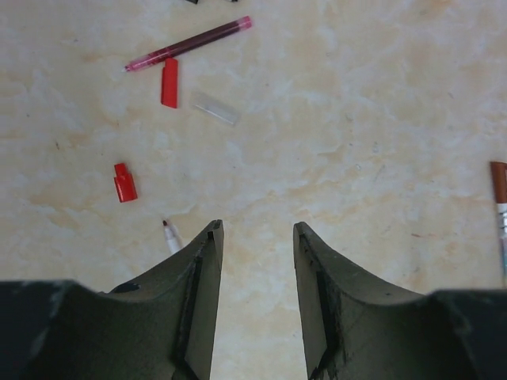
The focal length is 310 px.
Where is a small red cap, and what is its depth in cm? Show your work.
Pixel: (124, 182)
Endpoints: (118, 164), (129, 200)
Span in the image = √((129 - 118)² + (200 - 164)²) = 38 px
Physical span ≈ 3.3 cm
Distance = focal length · physical span / span in the image = 310 · 3.3 / 38 = 26.9 cm
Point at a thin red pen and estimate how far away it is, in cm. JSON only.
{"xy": [188, 45], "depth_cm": 26.6}
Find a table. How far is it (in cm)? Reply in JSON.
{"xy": [380, 118], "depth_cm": 29.4}
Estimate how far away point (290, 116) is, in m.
0.286
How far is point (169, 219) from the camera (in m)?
0.283
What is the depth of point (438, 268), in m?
0.312
